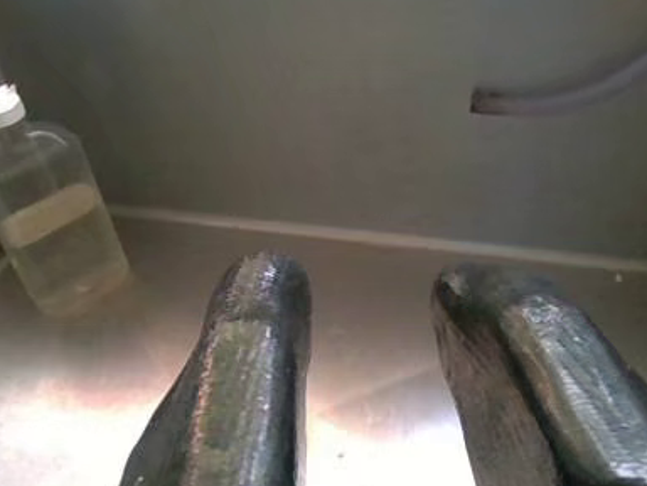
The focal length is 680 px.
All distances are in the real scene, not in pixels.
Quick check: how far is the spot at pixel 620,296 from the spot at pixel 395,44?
around 21.3 cm

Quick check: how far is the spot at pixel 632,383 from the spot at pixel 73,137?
around 45.1 cm

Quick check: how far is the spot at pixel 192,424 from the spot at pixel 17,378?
around 45.1 cm

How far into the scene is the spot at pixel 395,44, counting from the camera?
around 41.3 cm

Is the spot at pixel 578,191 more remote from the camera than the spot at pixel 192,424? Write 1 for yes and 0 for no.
1

